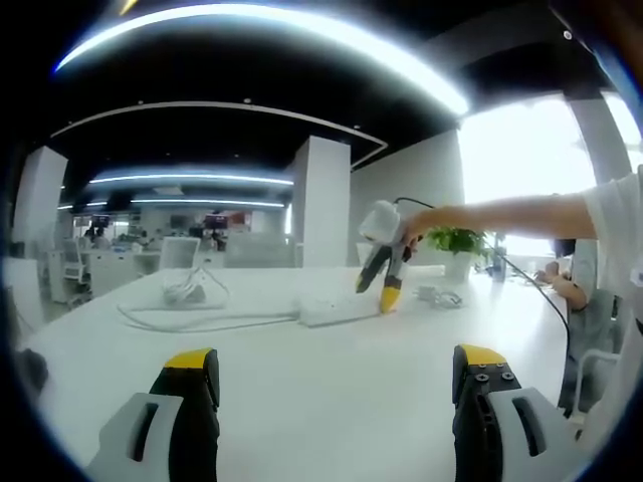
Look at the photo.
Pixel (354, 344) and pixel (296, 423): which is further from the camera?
Pixel (354, 344)
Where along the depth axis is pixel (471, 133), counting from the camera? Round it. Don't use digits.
One hundred fifty-nine centimetres
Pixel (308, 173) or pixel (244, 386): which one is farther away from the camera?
Pixel (308, 173)
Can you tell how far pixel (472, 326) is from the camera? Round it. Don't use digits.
Twenty-six centimetres
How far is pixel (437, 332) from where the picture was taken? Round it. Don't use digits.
Twenty-five centimetres
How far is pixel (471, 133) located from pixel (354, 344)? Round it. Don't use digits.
Two hundred thirty-four centimetres
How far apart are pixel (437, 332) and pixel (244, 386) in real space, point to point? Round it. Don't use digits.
Twenty-five centimetres
